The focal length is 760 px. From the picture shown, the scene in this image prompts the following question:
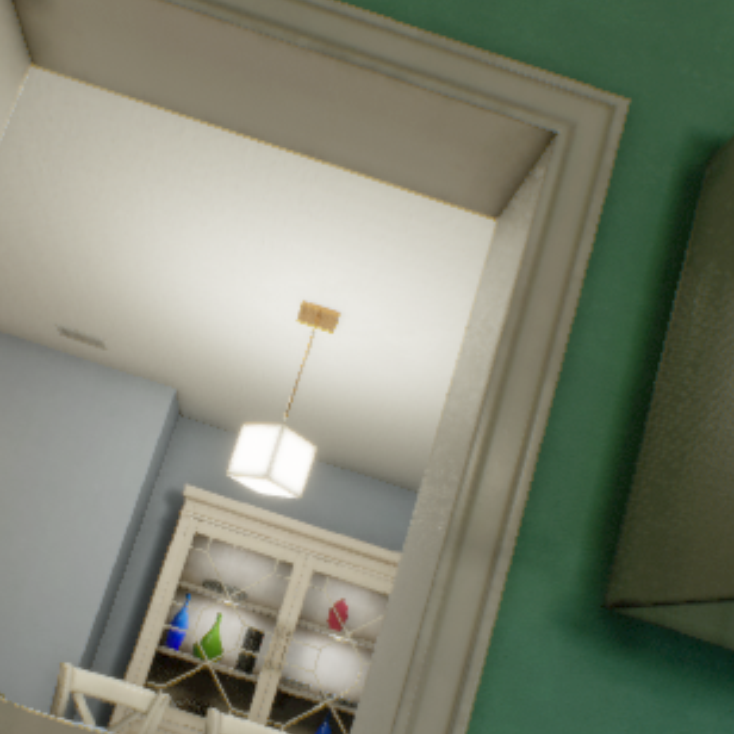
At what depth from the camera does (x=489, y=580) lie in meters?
1.00

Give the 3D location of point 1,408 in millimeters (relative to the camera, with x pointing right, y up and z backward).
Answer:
(-2006, -222, -3987)

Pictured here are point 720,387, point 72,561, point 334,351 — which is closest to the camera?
point 720,387

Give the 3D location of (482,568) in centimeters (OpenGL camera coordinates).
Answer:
(15, -27, -101)

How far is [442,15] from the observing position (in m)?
1.31

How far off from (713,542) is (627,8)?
2.92 ft

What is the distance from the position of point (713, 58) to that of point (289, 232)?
1.34m

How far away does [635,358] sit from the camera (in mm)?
1177

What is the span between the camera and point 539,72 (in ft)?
4.21

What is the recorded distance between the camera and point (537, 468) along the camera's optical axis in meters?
1.09

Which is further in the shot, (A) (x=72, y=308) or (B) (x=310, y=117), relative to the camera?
(A) (x=72, y=308)

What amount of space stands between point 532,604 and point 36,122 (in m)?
2.01

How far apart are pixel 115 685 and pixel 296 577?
131 cm

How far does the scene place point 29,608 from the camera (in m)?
3.65

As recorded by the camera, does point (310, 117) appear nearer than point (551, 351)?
No

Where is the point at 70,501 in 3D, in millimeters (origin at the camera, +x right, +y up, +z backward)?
(-1601, -719, -3889)

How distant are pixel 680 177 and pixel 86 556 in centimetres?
342

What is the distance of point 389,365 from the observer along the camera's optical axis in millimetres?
3187

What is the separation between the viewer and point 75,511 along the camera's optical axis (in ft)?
12.7

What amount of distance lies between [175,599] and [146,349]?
1.50m

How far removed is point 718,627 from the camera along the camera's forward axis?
0.95 metres

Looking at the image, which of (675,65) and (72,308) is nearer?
(675,65)

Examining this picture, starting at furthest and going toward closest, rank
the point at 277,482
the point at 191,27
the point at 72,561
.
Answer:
1. the point at 72,561
2. the point at 277,482
3. the point at 191,27
